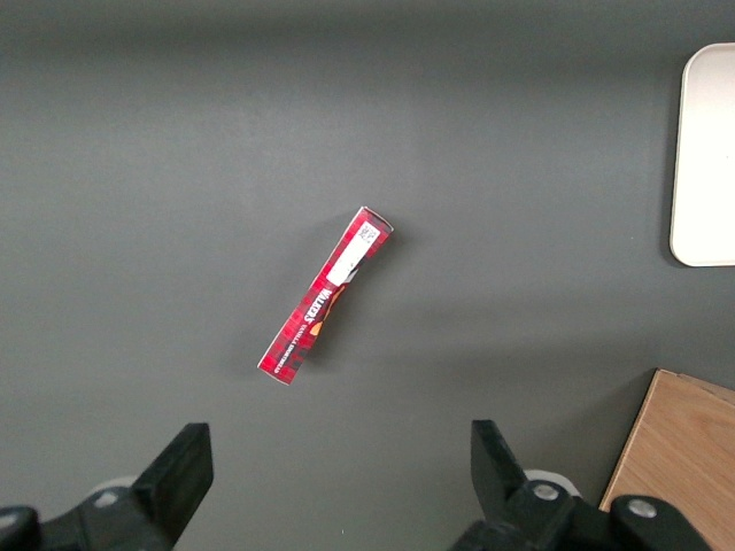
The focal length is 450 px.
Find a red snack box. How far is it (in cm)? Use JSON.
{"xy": [324, 294], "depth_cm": 48.3}
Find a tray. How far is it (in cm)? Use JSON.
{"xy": [703, 161], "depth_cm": 53.9}
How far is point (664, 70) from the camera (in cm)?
52.3
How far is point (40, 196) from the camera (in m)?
0.537
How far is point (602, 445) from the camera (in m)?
0.594
